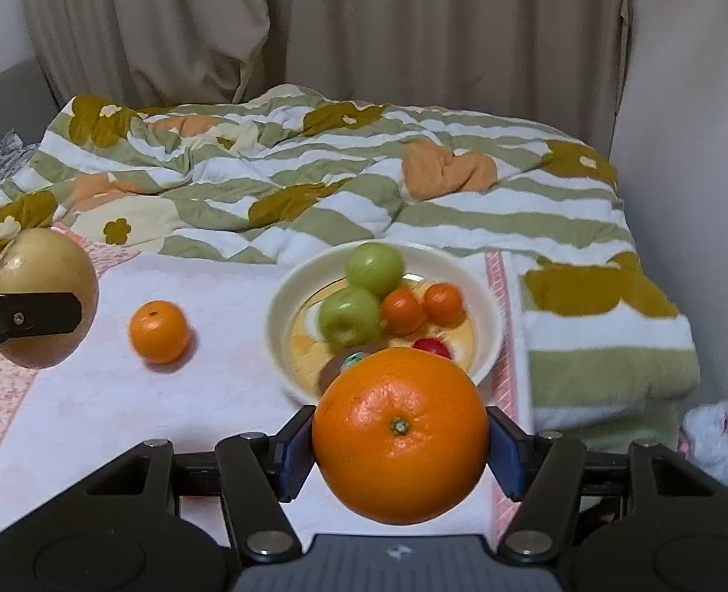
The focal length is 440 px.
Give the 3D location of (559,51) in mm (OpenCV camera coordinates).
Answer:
(620, -809, 1178)

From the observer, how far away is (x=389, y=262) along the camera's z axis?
39.3cm

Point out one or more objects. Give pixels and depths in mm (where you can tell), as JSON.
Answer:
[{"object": "pink-and-white cloth", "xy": [96, 407], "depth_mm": 347}, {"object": "big orange", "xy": [401, 433], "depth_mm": 110}, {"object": "white bag", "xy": [716, 432], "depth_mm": 541}, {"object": "white bowl", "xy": [282, 294], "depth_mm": 399}, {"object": "flower blanket", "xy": [333, 183]}, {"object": "sticker", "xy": [353, 361]}]

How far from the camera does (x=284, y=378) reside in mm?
325

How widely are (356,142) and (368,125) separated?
9.4cm

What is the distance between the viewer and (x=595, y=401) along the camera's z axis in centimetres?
49.4

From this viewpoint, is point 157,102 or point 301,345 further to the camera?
point 157,102

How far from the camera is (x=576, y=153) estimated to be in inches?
40.42

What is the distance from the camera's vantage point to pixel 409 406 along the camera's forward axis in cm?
11.3

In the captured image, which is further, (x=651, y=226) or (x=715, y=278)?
(x=651, y=226)

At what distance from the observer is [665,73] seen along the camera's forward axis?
0.805m

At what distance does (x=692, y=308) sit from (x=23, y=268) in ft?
3.391

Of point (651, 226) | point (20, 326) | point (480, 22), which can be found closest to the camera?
point (20, 326)

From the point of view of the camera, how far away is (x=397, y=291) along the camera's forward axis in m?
0.382

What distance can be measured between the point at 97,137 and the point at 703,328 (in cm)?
158.0

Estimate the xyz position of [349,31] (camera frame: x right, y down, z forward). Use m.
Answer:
(-0.062, -0.882, 1.283)

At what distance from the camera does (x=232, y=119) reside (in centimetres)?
121.6

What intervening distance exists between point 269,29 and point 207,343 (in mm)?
1262
